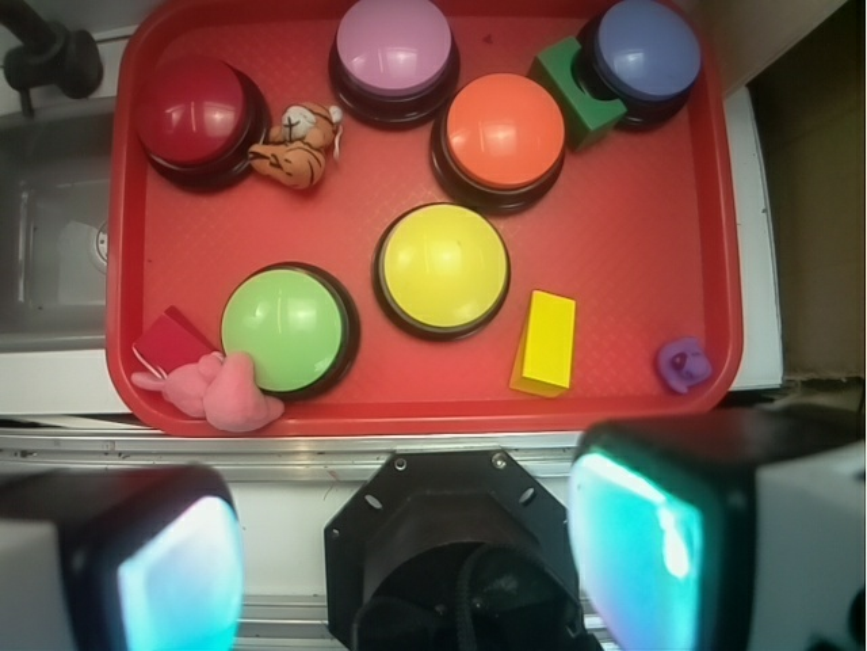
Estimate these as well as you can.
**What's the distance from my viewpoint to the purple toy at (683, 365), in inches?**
That's 11.0 inches.

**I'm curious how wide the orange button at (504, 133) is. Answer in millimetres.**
About 72 millimetres, judging by the image.

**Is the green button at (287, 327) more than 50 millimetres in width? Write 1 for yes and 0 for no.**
1

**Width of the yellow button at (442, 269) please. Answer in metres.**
The yellow button at (442, 269): about 0.079 metres.

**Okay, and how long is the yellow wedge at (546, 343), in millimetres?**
I'd put the yellow wedge at (546, 343) at 66 millimetres.

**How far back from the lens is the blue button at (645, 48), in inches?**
Roughly 10.4 inches from the viewpoint.

